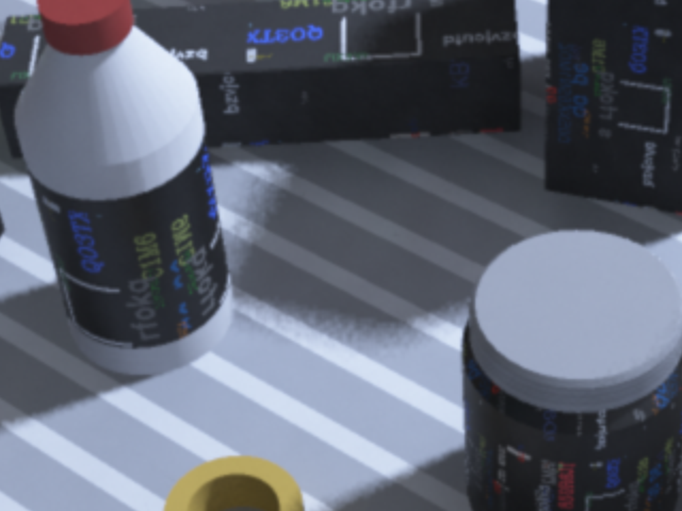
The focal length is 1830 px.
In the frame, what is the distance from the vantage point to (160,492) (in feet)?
2.121

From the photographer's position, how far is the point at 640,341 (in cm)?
55.2

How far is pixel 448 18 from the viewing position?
0.756 metres

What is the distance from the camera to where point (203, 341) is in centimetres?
68.7

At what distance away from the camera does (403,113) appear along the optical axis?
75.8cm

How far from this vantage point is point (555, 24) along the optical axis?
0.678m

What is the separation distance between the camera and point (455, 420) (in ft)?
2.166

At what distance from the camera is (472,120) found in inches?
29.94
